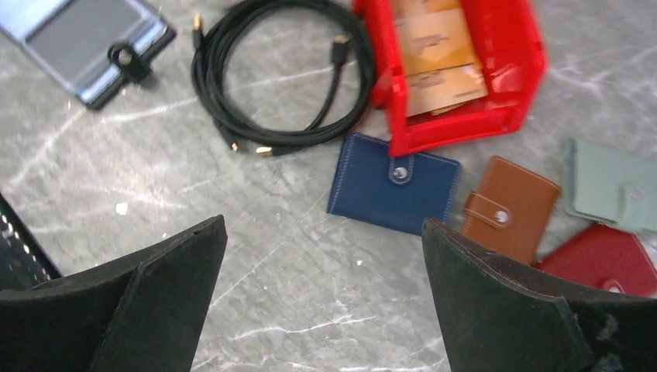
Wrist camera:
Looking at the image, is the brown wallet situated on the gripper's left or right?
right
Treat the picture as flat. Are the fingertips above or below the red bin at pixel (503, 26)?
below
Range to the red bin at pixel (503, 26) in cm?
27.8
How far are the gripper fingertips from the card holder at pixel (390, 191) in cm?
15.6
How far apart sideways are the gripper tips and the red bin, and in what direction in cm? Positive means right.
+14.5
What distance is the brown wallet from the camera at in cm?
30.5
